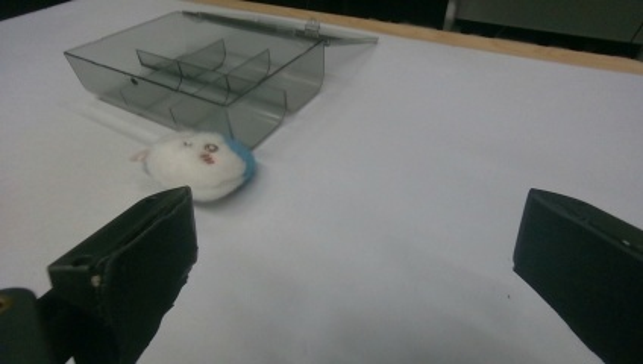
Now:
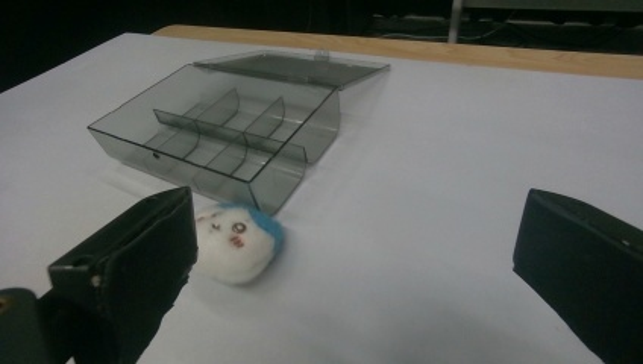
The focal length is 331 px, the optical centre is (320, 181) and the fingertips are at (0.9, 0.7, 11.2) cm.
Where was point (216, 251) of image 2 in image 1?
[185, 163]
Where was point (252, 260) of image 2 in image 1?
[221, 177]
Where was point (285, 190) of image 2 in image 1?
[262, 131]
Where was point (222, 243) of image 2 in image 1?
[192, 157]
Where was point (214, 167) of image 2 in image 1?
[191, 92]
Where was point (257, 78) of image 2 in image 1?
[244, 30]
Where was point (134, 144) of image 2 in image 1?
[112, 70]
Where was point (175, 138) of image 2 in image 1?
[156, 77]
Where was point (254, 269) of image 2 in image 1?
[222, 186]
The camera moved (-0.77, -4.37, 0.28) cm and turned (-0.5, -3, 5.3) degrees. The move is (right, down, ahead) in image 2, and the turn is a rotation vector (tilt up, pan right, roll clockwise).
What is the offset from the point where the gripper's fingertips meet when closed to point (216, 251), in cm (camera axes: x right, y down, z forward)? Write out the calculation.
Same point in image 1: (185, 163)
Lens distortion: small
With the camera's turn undone = (185, 163) rotated by (0.5, 3, -5.3) degrees = (204, 172)
Shift in y = 172 - 251 = -79 px
Pixels from centre = 172 - 181 = -9 px
Depth = (focal length * move down - pixels from centre * move ahead) / shift = (331 * (-4.37) - (-9) * 0.28) / (-79) = (-1446.47 - (-2.52)) / (-79) = -1443.95 / (-79) = 18.3 cm
Right of the camera = (x - centre x) * depth / focal length = (216 - 320) * 18.3 / 331 = -5.7 cm
Down from the camera = (y - centre y) * depth / focal length = (251 - 181) * 18.3 / 331 = 3.9 cm
Offset = (right, down, depth) - fingertips = (-5.7, 3.9, 18.3) - (0.9, 0.7, 11.2) = (-6.6, 3.2, 7.1) cm
Between the fingers? no
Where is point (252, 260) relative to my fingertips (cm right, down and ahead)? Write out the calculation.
Same point in image 1: (221, 177)
Lens distortion: small
With the camera's turn undone = (221, 177) rotated by (0.5, 3, -5.3) degrees = (240, 182)
Shift in y = 182 - 260 = -78 px
Pixels from centre = 182 - 181 = 1 px
Depth = (focal length * move down - pixels from centre * move ahead) / shift = (331 * (-4.37) - 1 * 0.28) / (-78) = (-1446.47 - 0.28) / (-78) = -1446.75 / (-78) = 18.5 cm
Right of the camera = (x - centre x) * depth / focal length = (252 - 320) * 18.5 / 331 = -3.8 cm
Down from the camera = (y - centre y) * depth / focal length = (260 - 181) * 18.5 / 331 = 4.4 cm
Offset = (right, down, depth) - fingertips = (-3.8, 4.4, 18.5) - (0.9, 0.7, 11.2) = (-4.7, 3.7, 7.3) cm
Between the fingers? no
